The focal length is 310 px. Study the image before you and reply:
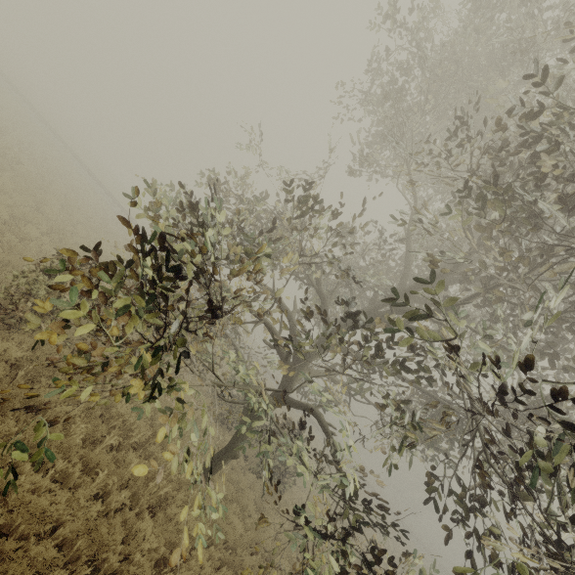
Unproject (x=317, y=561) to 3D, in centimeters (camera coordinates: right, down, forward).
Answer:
(48, 433, 492)

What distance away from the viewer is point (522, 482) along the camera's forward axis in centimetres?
319

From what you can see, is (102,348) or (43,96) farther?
(43,96)

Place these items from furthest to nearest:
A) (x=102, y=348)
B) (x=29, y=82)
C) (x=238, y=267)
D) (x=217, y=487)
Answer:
(x=29, y=82) > (x=238, y=267) > (x=217, y=487) > (x=102, y=348)

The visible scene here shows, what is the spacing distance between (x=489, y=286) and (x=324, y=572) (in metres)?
5.88

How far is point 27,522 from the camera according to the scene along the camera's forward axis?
4853 mm

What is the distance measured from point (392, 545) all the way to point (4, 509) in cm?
3132

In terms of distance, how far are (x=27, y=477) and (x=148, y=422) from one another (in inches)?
166

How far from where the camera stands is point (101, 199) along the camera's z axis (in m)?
28.8

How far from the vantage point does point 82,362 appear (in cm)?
377

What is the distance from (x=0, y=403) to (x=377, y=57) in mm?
12427

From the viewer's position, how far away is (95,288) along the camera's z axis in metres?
3.71

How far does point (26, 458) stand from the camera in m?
3.52

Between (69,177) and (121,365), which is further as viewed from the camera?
(69,177)

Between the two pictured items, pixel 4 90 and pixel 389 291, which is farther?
pixel 4 90

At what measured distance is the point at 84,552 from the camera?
524 centimetres

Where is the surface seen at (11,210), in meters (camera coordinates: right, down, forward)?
(-10.21, -2.84, 11.84)

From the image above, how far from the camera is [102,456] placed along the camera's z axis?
651 centimetres

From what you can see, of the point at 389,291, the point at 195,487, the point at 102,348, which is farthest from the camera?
the point at 389,291

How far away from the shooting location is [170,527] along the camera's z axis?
703 centimetres

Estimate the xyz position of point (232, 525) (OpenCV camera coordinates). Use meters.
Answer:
(-1.57, 6.86, 9.03)

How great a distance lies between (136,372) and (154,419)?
23.9 ft
